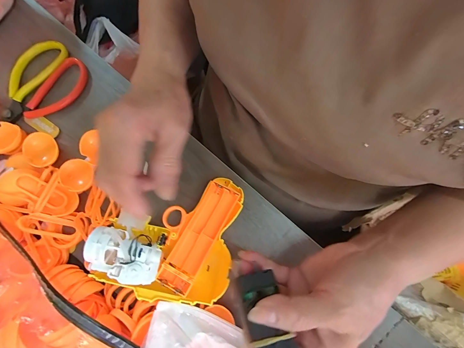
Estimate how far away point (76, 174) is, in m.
0.27
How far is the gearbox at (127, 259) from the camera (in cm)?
23.5
